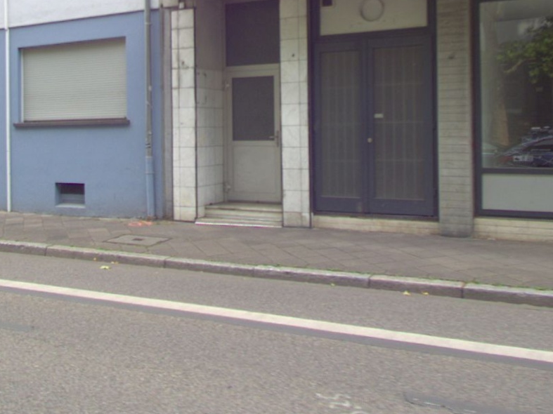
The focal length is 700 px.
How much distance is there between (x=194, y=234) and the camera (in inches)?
401

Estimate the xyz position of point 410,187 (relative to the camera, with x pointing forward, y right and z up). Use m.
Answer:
(9.59, 1.73, 0.27)

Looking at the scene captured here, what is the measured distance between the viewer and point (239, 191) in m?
11.5

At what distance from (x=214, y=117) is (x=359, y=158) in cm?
268

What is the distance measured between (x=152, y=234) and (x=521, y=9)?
5924 millimetres

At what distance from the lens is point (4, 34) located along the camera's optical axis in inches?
479

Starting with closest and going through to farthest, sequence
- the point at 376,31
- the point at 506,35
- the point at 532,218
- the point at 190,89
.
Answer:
the point at 532,218
the point at 376,31
the point at 190,89
the point at 506,35

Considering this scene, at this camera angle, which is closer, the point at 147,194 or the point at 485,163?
the point at 485,163

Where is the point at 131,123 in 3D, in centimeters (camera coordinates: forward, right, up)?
(1117, -235, 131)

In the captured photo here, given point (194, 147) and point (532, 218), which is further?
point (194, 147)

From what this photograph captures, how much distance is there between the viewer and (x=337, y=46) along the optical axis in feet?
32.0

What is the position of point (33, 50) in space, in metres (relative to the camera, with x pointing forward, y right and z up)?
(12.06, -4.39, 2.74)

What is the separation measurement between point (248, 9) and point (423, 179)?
3.99m

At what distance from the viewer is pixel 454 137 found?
30.2 feet

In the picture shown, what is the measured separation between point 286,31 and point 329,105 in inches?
47.3

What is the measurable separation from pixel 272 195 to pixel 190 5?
3.19 meters

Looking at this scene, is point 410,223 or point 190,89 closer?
point 410,223

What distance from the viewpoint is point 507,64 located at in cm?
1180

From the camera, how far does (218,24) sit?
1120 cm

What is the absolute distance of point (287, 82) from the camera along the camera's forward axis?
10.0 meters

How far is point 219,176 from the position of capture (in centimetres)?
1148

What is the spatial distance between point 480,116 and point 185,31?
14.6ft

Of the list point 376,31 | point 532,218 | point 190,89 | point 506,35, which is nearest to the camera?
point 532,218
